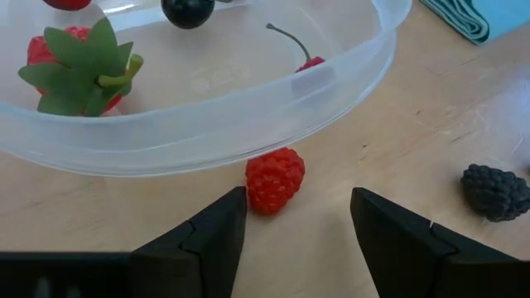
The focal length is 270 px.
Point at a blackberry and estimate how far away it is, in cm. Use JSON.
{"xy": [495, 192], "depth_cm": 11.6}
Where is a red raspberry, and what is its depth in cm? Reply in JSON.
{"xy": [275, 180], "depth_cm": 10.1}
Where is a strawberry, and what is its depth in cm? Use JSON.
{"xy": [78, 70], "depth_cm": 9.2}
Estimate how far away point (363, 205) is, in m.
0.086
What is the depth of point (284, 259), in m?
0.096
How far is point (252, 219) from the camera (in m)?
0.101
